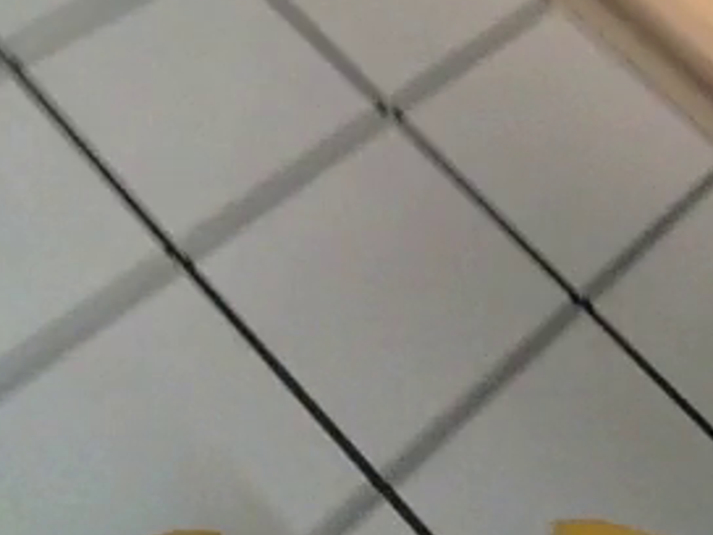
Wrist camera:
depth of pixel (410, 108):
38.9 centimeters
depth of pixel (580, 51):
41.9 centimeters
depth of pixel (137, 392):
32.2 centimeters
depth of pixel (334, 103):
38.3 centimeters
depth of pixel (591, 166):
39.4 centimeters
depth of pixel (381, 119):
38.4 centimeters
